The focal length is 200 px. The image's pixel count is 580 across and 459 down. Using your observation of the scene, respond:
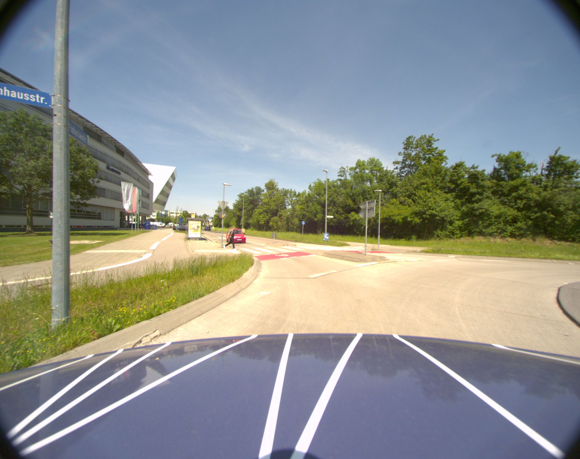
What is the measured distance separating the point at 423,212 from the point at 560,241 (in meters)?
11.7

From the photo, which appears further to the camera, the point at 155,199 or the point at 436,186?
the point at 155,199

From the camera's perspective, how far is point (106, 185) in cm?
3865

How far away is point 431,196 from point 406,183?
6466mm

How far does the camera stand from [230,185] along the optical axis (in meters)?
16.1

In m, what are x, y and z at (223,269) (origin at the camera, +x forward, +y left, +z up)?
(7.47, 2.49, -1.38)

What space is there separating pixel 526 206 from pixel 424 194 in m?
8.83

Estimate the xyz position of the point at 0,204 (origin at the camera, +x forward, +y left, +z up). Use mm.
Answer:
(23888, 34084, 3220)

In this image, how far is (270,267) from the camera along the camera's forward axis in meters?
9.06

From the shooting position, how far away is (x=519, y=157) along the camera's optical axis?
22425 mm

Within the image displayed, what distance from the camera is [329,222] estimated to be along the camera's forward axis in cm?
3955

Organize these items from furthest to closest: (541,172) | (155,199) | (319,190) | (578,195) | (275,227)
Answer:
(155,199), (275,227), (319,190), (541,172), (578,195)

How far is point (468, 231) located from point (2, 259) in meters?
34.7

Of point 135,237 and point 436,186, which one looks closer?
point 135,237

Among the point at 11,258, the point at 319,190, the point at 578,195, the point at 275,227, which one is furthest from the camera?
the point at 275,227

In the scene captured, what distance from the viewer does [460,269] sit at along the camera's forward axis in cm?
874

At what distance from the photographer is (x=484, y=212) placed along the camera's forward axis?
21.4m

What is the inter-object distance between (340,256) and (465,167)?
995 inches

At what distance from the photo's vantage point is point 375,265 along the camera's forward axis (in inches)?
376

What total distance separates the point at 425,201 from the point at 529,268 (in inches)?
631

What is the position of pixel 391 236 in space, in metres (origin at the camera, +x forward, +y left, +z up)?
(27.52, -13.61, -0.67)

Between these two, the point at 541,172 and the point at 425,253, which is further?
the point at 541,172

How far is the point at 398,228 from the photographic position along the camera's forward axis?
88.0 ft
